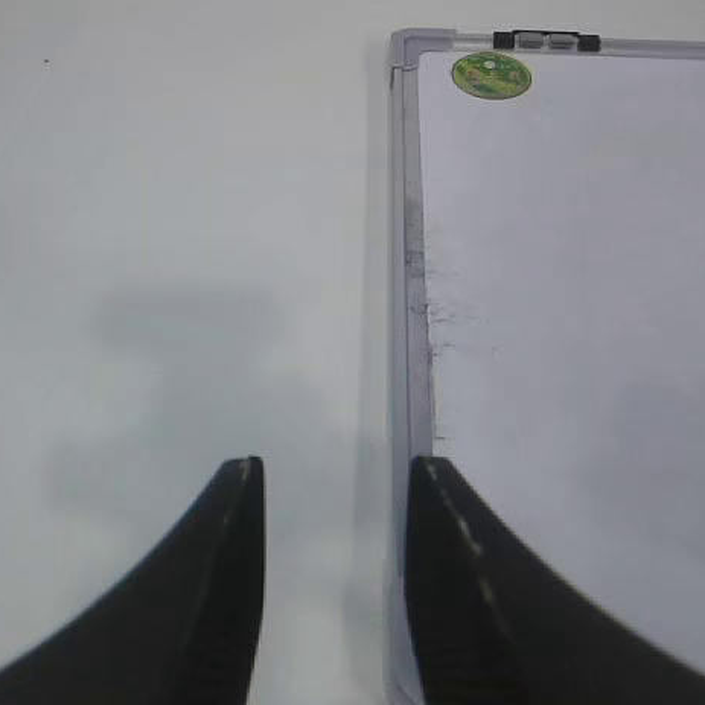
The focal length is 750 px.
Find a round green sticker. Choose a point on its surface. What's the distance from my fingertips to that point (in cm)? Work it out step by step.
Where the fingertips would meet: at (338, 535), depth ≈ 12.0 cm
Round green sticker: at (495, 76), depth ≈ 48.3 cm
Forward = object depth - fingertip depth = 48.3 - 12.0 = 36.3 cm
Right of the fingertips ≈ 10.9 cm
Down from the fingertips ≈ -18.8 cm
Total distance = √(forward² + right² + down²) = √(36.3² + 10.9² + (-18.8)²) = 42.3 cm
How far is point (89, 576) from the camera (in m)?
0.289
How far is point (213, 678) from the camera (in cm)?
7.6
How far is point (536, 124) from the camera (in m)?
0.456
